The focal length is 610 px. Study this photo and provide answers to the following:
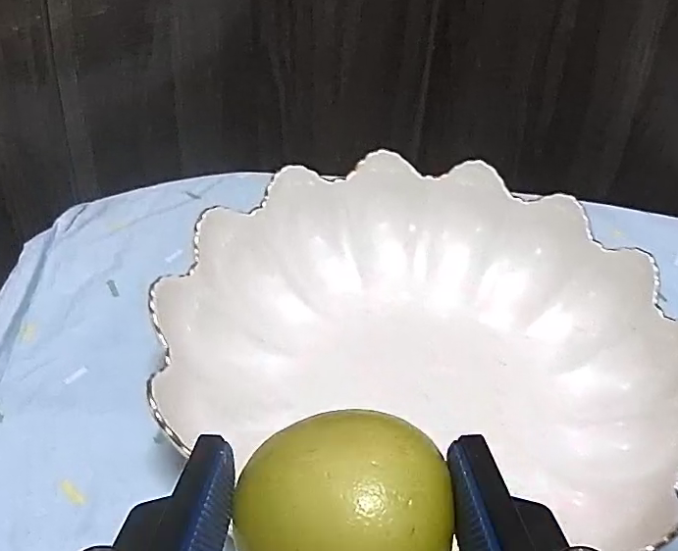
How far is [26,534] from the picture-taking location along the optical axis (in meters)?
0.238

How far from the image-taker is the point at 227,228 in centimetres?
32.6

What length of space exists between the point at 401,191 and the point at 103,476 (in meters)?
0.243

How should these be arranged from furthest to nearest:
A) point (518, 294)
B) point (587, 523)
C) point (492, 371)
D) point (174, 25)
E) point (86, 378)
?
point (174, 25) → point (518, 294) → point (492, 371) → point (86, 378) → point (587, 523)

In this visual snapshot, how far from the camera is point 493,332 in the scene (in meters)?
0.360

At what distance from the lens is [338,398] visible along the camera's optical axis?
315 millimetres

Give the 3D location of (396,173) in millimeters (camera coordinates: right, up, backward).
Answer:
(36, 65, -376)

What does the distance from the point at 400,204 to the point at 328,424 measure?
0.282 m

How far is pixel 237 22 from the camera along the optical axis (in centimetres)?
50.8

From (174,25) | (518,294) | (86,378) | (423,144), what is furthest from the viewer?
(423,144)

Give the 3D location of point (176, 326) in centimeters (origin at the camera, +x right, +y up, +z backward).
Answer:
(-7.7, -2.4, -27.7)

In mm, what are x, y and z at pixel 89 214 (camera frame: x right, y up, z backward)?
(-185, 47, -421)

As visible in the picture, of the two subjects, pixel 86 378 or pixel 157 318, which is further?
pixel 86 378

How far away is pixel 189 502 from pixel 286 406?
22.2cm

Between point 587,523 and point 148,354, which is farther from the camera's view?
point 148,354

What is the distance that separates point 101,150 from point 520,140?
0.438 metres

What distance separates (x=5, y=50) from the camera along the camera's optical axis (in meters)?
0.384

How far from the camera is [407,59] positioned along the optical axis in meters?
0.675

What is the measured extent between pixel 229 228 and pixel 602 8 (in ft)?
1.379

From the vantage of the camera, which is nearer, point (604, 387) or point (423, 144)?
point (604, 387)

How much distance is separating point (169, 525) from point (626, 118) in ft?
1.869

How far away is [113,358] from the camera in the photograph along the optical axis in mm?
325

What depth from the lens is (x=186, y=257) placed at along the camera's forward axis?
39.5cm
